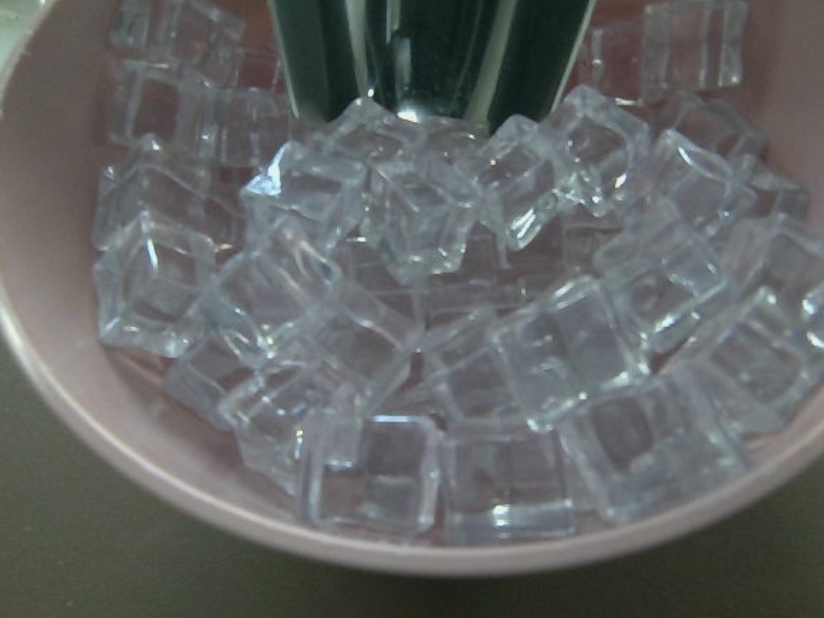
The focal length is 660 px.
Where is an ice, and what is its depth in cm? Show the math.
Pixel: (692, 34)
Opposite edges: (644, 49), (740, 49)
Apparent size = 740 - 644 = 96 px
Actual size ≈ 2.9 cm
Distance = focal length * actual size / apparent size = 660 * 2.9 / 96 = 19.9 cm
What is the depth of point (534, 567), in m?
0.117
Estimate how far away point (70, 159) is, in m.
0.192
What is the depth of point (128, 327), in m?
0.179
